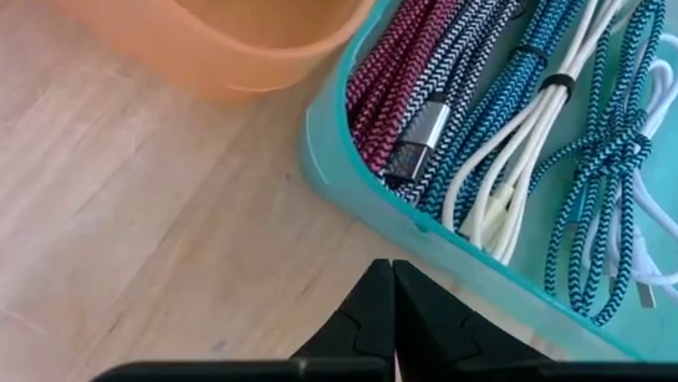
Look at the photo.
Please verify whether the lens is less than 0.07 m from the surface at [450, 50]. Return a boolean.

False

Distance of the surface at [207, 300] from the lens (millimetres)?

Roughly 119 mm.

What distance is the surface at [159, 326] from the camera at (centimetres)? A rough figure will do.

11 cm from the camera.

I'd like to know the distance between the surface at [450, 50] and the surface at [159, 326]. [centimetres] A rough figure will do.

My estimate is 13 cm.

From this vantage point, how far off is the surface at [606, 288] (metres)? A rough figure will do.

0.16 m from the camera.

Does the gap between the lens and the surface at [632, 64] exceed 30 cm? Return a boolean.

False

